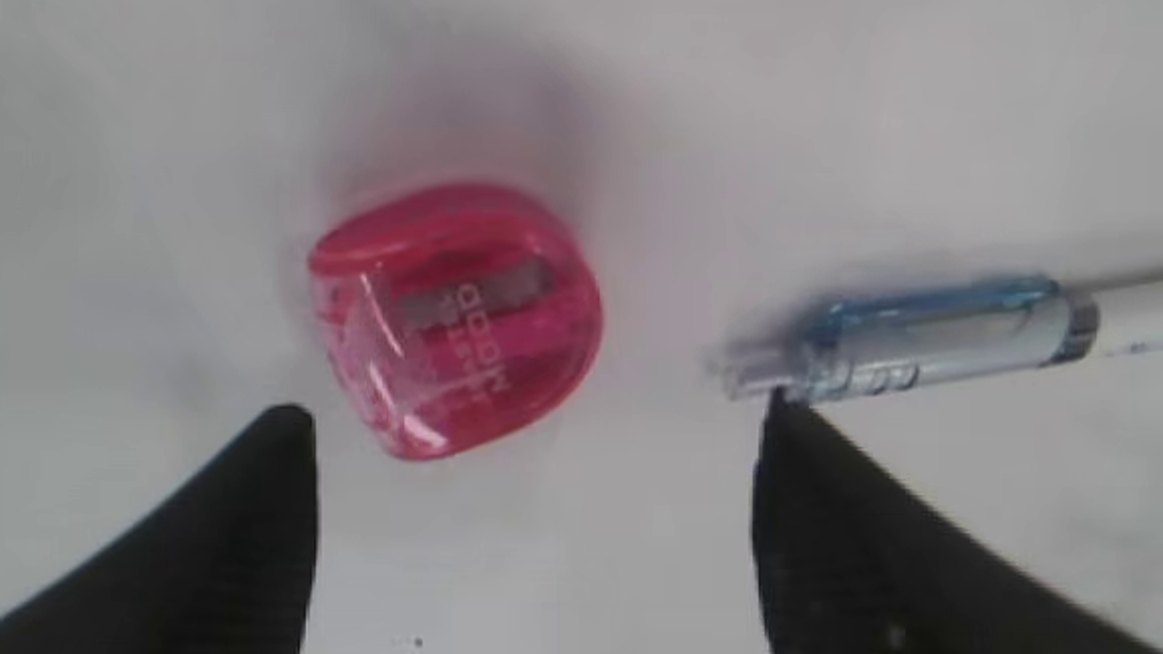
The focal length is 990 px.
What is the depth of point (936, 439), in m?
0.178
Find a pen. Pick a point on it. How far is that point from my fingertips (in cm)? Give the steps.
Where the fingertips would meet: at (539, 474), depth ≈ 12.0 cm
Pen: at (940, 339), depth ≈ 16.3 cm
Ahead = object depth - fingertip depth = 16.3 - 12.0 = 4.3 cm
Right of the fingertips ≈ 6.6 cm
Down from the fingertips ≈ -1.1 cm
Total distance = √(ahead² + right² + down²) = √(4.3² + 6.6² + (-1.1)²) = 8.0 cm
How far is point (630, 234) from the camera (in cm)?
15.7
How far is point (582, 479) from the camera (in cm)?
17.0
